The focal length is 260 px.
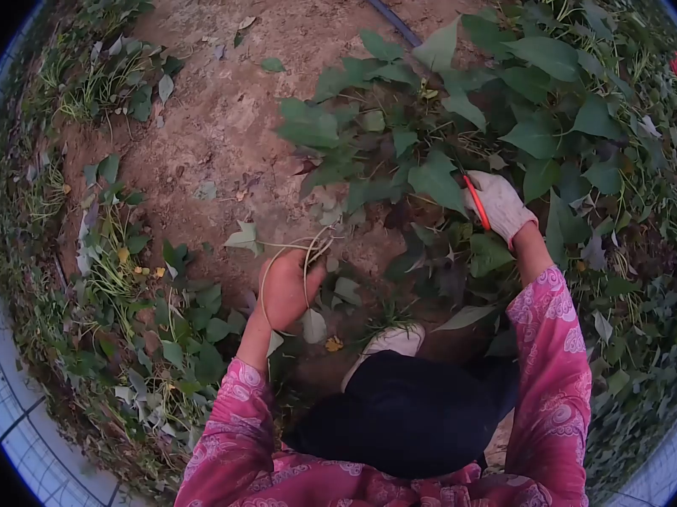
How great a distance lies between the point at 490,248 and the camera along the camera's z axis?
0.978ft

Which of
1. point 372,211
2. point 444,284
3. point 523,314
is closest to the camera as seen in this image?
point 523,314

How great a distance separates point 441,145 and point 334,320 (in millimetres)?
397

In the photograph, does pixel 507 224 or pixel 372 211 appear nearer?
pixel 507 224

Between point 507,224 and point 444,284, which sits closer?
point 507,224

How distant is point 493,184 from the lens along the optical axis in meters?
0.306

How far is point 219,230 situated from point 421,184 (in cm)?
39.4

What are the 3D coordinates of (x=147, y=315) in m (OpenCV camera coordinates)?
(-0.450, 0.145, 0.478)

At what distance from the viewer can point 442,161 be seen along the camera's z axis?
315mm

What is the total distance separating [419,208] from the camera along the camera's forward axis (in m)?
0.449

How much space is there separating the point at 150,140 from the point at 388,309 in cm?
66.6

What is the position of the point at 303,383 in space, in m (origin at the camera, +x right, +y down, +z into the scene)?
(-0.083, 0.296, 0.538)

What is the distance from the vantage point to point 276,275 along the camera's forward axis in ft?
0.996

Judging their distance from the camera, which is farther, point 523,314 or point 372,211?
point 372,211

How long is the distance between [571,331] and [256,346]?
15.06 inches

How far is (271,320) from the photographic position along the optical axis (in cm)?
30.0

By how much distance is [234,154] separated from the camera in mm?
485

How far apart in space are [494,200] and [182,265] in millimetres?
534

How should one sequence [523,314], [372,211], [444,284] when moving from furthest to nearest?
[372,211]
[444,284]
[523,314]

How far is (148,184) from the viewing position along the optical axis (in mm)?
459

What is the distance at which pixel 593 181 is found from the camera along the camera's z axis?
188 millimetres

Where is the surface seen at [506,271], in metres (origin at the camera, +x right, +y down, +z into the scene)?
(0.286, 0.032, 0.376)

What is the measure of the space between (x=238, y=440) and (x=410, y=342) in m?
0.385
